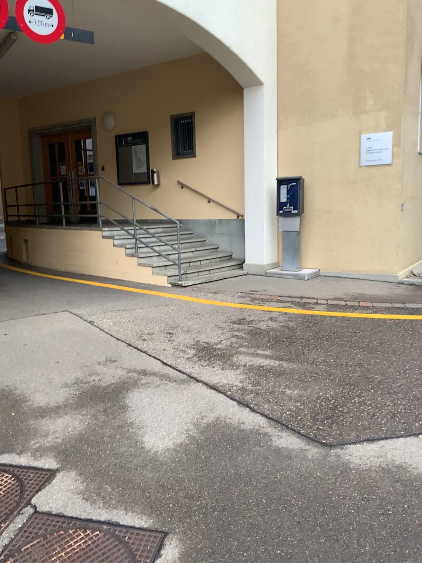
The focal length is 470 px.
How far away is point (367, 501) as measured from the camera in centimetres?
236

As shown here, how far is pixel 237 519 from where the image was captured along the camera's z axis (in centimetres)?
224

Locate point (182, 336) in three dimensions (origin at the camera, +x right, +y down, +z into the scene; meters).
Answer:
(-0.29, 0.64, 4.90)

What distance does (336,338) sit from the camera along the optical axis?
15.7 ft

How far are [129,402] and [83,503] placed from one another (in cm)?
111

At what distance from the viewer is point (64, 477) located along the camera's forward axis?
8.44ft

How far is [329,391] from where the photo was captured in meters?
3.60

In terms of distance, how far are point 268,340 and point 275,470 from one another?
7.18 ft

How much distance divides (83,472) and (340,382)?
2109mm

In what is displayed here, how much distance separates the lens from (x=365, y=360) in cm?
420

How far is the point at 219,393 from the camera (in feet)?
11.8

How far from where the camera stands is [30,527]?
220 cm

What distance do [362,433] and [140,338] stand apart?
8.25 ft

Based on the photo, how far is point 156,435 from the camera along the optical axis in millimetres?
2994

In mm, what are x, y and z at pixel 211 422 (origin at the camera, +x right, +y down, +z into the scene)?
(6, 995, 3160)

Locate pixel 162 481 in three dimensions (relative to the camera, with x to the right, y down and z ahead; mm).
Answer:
(-257, 1118, 2529)

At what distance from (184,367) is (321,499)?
1919mm
